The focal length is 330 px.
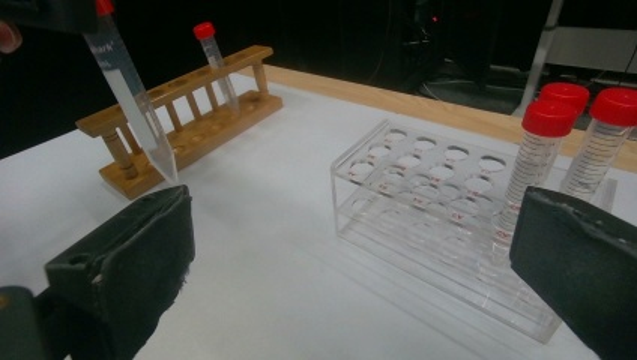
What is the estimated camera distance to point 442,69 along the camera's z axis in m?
2.040

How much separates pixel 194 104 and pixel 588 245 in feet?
1.415

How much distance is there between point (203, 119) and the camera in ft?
1.445

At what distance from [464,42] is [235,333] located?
189.9 cm

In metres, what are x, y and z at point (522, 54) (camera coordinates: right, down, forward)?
(1.161, -0.710, 1.843)

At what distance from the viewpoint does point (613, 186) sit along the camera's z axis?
0.183 m

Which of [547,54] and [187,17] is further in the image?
[547,54]

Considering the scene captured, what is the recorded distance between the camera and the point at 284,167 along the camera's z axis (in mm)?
361

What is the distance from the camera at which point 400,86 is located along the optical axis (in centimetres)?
170.2

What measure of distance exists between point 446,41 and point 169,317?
215.5 cm

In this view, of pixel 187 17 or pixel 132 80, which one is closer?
pixel 132 80

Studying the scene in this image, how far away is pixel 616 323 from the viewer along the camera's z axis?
0.061 metres

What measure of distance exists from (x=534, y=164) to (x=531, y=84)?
5.164ft

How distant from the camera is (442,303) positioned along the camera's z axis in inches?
8.59

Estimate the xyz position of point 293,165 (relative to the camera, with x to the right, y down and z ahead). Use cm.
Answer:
(-2.7, -1.5, 36.1)

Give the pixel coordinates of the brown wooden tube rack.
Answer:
(188, 113)

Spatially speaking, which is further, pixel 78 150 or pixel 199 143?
pixel 78 150

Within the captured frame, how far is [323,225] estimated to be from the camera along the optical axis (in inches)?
11.27
